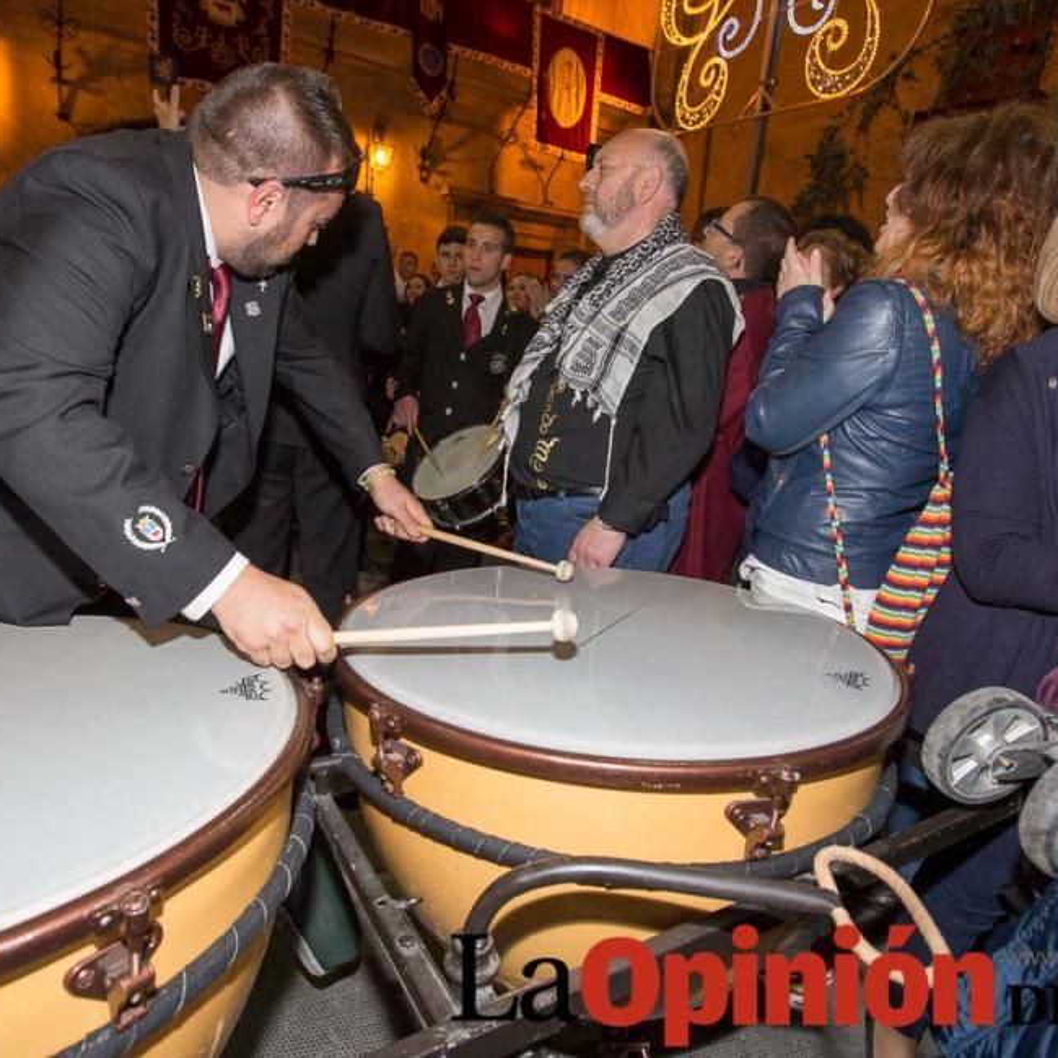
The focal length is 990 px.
> which one is more distant the man playing drum at pixel (114,381) or the drumstick at pixel (466,632)
The man playing drum, by depth.
